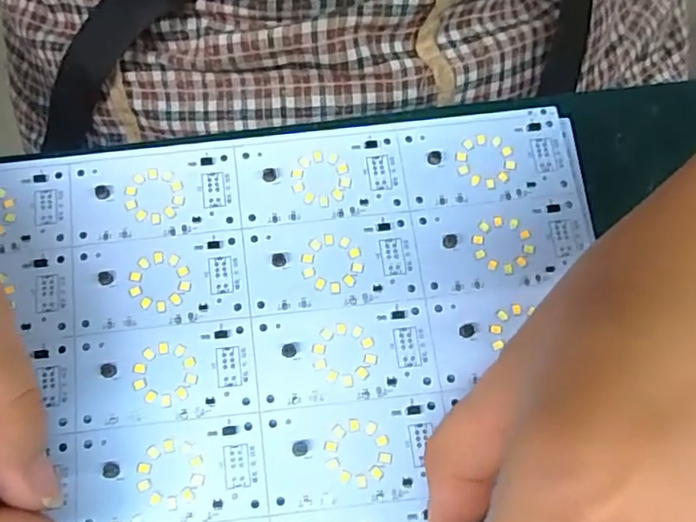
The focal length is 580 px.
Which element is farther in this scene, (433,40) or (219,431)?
(433,40)

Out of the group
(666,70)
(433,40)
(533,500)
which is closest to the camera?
(533,500)

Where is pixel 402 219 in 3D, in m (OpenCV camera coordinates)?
(0.019, -0.014, 0.212)

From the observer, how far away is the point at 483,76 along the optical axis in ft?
0.878

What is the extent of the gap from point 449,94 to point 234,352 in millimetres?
149

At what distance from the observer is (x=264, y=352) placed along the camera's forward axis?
0.193 meters

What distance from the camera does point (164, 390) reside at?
0.185 metres

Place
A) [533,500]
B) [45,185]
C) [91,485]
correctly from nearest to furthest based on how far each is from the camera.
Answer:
[533,500]
[91,485]
[45,185]

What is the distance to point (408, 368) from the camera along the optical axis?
19.6 cm

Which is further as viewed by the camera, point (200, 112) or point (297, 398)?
point (200, 112)

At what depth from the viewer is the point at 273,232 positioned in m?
0.206

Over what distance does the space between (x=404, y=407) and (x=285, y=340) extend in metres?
0.045

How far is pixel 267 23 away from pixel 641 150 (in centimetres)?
16.2

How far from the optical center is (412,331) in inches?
7.86

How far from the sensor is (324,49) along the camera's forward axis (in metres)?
0.242

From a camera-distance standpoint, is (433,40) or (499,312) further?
(433,40)

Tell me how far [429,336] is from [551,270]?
1.91 inches

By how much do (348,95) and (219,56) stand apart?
0.187ft

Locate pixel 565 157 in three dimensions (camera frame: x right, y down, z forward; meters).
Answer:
(0.078, -0.037, 0.224)

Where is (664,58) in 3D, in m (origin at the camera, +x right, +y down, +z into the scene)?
(0.181, -0.116, 0.367)

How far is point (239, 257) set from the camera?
202 mm

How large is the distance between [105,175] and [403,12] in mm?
133

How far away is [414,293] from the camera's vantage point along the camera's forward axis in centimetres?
20.4
